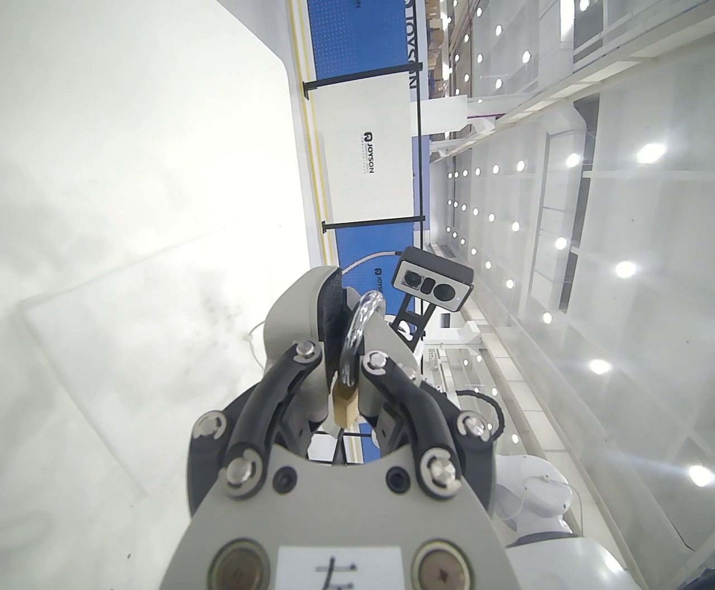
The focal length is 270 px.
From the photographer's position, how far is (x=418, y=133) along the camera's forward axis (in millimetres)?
2536

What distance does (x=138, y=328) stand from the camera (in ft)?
0.743

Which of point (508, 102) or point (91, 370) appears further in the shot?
point (508, 102)

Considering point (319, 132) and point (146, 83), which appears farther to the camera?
point (319, 132)

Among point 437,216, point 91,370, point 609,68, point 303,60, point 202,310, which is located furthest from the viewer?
point 437,216

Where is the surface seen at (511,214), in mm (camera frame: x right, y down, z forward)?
(5332, -2611, 8481)

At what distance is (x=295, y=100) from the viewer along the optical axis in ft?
7.554

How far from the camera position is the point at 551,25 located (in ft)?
19.185

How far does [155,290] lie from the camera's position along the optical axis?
24.4cm

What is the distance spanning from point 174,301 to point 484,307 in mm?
11158

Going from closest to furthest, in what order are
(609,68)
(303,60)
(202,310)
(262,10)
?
(202,310) → (262,10) → (303,60) → (609,68)

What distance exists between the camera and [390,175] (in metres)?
2.711

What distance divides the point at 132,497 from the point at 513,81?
10649mm

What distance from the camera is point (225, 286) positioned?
0.349 meters

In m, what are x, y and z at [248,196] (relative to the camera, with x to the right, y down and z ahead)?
(-0.151, -0.151, 0.405)

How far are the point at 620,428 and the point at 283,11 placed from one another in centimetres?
940.9

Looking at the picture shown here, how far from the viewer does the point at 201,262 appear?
0.306 metres

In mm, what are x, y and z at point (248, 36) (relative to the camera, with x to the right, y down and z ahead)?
(-153, -398, 384)

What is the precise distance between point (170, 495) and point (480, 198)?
11285 mm

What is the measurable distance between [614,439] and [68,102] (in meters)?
9.267

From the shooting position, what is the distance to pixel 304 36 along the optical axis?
7.600 ft

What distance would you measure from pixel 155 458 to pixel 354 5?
330.4 cm
